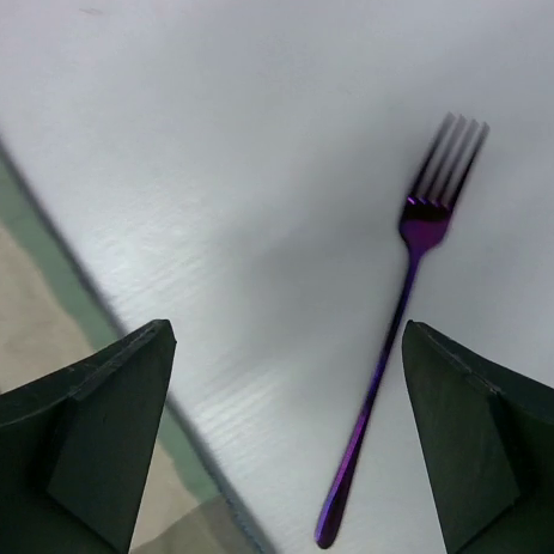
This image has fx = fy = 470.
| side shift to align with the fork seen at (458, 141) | right 3.1 inches |
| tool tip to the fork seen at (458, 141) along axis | 4.0 inches |
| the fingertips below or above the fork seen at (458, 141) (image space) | below |
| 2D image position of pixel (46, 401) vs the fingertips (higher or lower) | lower |
